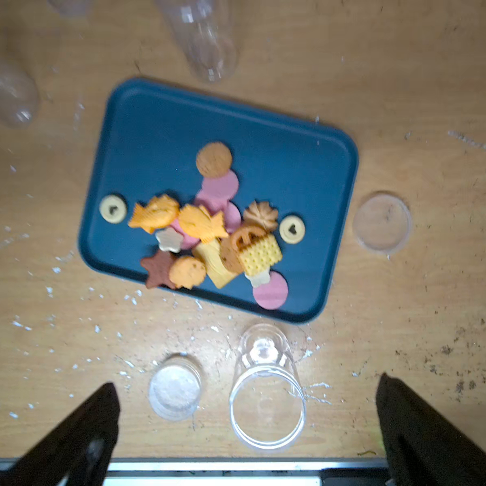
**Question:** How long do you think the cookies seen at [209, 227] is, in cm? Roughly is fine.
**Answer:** ~6 centimeters.

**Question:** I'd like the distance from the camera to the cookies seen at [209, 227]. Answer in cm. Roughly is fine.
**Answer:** ~31 centimeters.

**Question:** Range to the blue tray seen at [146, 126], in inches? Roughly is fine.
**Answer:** ~13 inches.

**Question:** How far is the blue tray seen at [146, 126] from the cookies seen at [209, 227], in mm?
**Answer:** ~145 millimeters.

